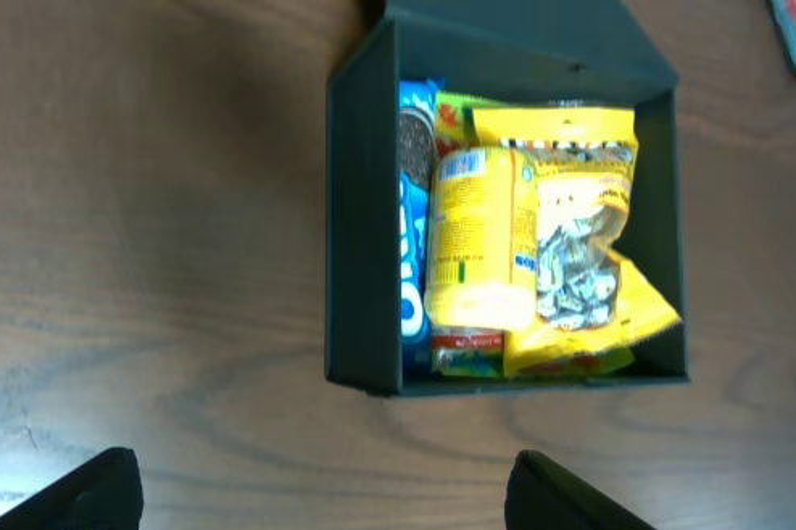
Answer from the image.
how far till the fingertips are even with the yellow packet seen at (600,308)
Around 19.9 centimetres forward.

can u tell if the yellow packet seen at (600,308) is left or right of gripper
right

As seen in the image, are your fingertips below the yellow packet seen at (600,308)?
Yes.

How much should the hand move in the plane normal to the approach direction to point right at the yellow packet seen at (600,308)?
Move 16.4 centimetres right and 7.1 centimetres down.

